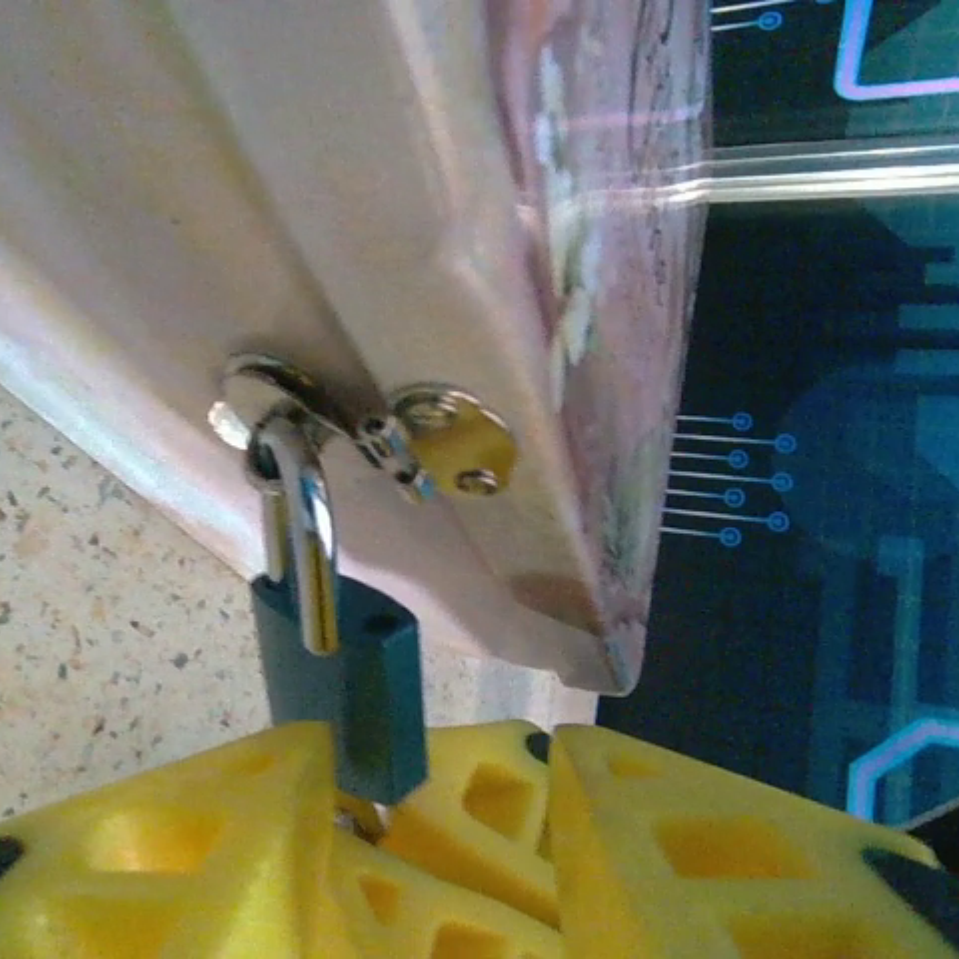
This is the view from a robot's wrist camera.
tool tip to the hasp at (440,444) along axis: 11 millimeters
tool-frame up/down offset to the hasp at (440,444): up 37 millimeters
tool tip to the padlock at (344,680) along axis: 6 millimeters
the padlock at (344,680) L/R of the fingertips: left
